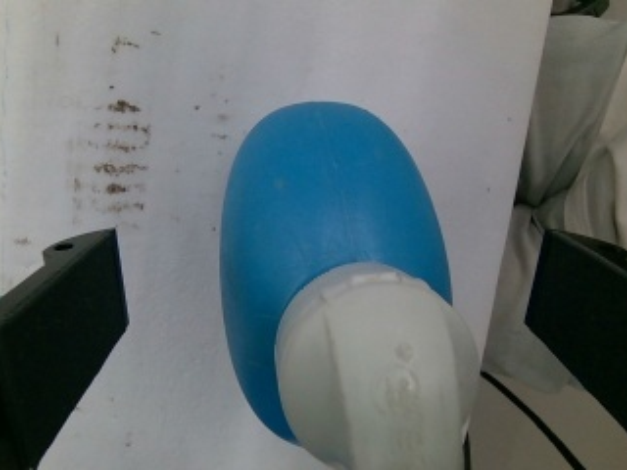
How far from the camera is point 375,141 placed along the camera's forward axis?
3.70 inches

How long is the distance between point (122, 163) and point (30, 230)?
0.211ft

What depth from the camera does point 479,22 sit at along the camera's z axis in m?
0.255

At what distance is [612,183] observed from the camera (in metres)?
0.389

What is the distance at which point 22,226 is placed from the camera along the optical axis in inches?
8.96

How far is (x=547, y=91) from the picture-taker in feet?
1.303

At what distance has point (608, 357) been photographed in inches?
3.16

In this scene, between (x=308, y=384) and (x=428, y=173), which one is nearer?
(x=308, y=384)

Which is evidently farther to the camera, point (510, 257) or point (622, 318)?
point (510, 257)

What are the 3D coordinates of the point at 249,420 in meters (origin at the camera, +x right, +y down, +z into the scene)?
(-0.041, 0.118, 0.267)

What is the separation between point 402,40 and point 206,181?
0.458 ft

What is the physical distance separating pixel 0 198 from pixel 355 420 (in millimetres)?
246

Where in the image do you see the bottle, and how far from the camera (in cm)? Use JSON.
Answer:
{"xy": [334, 294], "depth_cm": 6.8}

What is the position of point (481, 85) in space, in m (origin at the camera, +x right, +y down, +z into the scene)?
(0.100, -0.090, 0.260)

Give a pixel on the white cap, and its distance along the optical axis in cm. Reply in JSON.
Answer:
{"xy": [377, 376], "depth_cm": 6.0}

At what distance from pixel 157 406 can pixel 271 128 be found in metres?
0.224

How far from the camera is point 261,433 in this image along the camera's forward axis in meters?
0.270

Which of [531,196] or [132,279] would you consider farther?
[531,196]

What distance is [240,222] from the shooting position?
0.090 m
